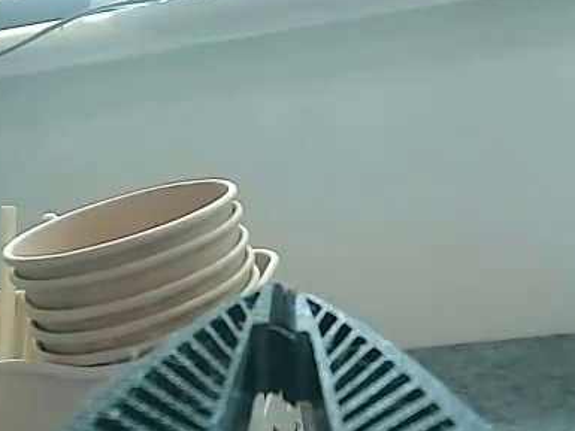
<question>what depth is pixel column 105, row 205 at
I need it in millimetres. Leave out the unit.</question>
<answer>259</answer>
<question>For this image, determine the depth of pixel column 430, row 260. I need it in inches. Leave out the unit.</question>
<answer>19.2</answer>
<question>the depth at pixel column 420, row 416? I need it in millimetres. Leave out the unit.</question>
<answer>95</answer>
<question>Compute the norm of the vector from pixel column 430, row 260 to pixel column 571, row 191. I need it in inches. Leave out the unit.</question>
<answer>4.3</answer>
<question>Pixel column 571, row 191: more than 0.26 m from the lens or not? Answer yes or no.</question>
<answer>yes</answer>
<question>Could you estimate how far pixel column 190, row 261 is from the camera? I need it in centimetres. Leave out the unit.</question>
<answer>20.1</answer>
